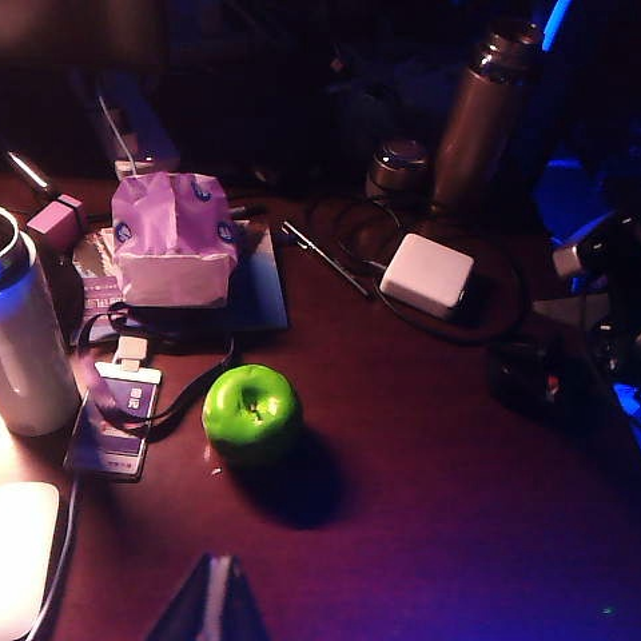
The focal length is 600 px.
Input: left or right to line up w/ the white mouse at pixel (6, 558)? Return JSON.
Output: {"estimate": "left"}
Input: you're the gripper. is the uncapped white thermos at pixel (0, 322) less than 90 centimetres from your fingertips? Return JSON.
Output: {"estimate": true}
Input: If I'm looking through this camera, how far away is the white mouse at pixel (6, 558)? (in centimetres) Return JSON.
Output: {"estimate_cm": 43.6}
Input: If the gripper moves 17 centimetres in the direction it points, is it still short of the glossy round green apple at pixel (254, 410), or not? Return JSON.
Output: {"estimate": true}
